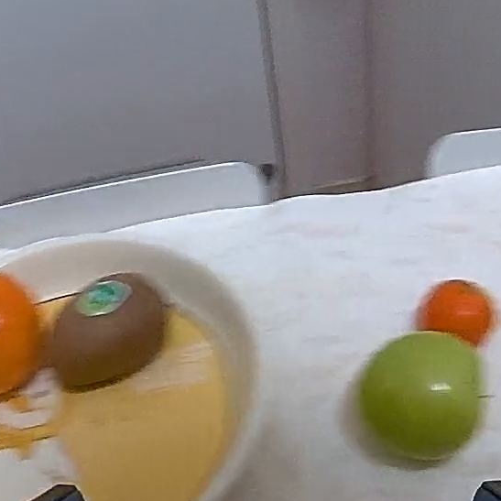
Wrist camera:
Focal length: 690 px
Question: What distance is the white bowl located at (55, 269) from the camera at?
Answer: Depth: 36.1 cm.

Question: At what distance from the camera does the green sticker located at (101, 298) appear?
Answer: Depth: 31.3 cm.

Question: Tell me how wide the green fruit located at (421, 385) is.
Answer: Looks like 5.0 cm.

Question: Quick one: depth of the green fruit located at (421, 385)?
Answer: Around 26.6 cm.

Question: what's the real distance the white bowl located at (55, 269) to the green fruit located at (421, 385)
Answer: About 21.0 cm.

